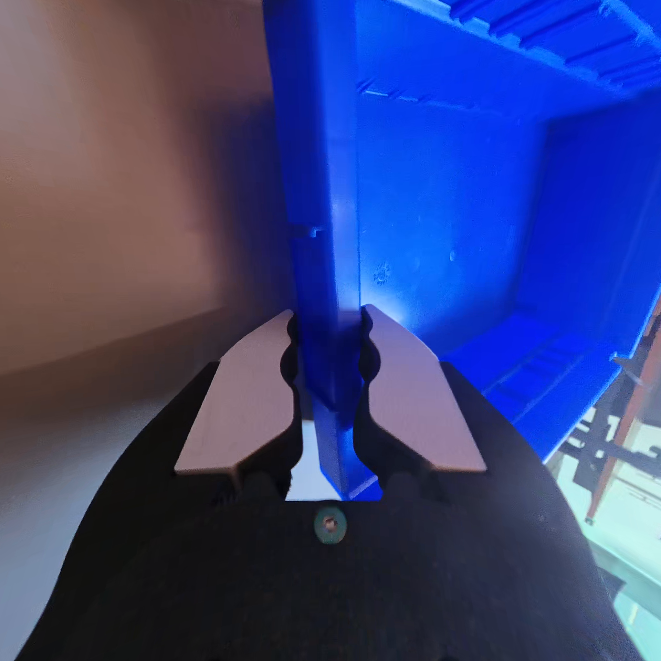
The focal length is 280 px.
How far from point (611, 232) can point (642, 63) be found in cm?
12.8

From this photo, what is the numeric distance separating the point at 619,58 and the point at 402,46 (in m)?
0.135

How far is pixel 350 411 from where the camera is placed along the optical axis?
127 mm

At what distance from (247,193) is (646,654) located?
7.134m

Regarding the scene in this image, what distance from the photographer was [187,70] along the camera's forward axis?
104 millimetres

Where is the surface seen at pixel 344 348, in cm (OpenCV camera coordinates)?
(0.6, 0.7, 11.3)

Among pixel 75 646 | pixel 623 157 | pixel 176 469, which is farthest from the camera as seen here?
pixel 623 157

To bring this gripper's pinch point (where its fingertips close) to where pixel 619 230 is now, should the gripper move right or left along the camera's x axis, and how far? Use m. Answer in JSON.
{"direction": "right", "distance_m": 0.247}

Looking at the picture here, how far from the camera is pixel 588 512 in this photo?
61.58 inches

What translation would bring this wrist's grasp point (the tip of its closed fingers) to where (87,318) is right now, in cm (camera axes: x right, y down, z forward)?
(-9.2, 0.4, -3.8)

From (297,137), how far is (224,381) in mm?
81

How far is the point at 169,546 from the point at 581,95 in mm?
314

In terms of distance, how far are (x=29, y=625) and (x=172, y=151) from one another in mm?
213

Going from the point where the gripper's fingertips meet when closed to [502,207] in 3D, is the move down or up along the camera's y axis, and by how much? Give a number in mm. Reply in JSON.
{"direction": "up", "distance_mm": 99}

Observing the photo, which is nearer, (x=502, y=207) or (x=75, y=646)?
(x=75, y=646)

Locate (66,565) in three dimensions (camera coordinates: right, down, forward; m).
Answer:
(-0.046, 0.041, 0.048)

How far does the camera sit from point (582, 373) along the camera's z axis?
9.26 inches

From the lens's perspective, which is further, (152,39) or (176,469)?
(152,39)

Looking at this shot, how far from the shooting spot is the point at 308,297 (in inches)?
4.47

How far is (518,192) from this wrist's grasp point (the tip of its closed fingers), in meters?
0.231

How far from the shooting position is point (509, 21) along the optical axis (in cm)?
10.4

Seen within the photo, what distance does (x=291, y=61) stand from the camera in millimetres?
82

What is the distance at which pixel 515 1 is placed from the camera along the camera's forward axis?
97mm

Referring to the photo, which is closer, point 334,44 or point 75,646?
point 75,646

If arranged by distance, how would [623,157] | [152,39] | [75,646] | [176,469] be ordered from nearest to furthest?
1. [75,646]
2. [176,469]
3. [152,39]
4. [623,157]

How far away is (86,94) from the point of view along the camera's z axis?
91 mm

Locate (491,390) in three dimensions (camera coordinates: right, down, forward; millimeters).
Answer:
(126, 47, 217)
